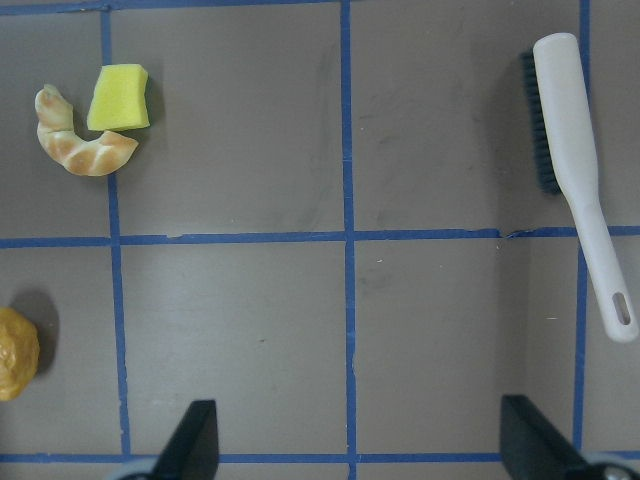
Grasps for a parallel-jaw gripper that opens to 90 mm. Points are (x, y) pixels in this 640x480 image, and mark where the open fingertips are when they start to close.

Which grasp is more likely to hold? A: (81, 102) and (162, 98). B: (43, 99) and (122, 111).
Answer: A

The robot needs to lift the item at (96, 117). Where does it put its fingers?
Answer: [[78, 113], [154, 148]]

